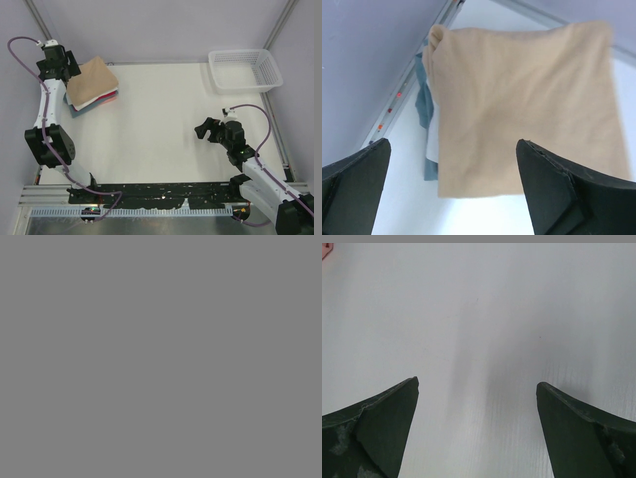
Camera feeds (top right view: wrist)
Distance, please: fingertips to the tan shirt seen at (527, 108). 6.2 inches
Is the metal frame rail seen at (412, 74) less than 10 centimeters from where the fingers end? No
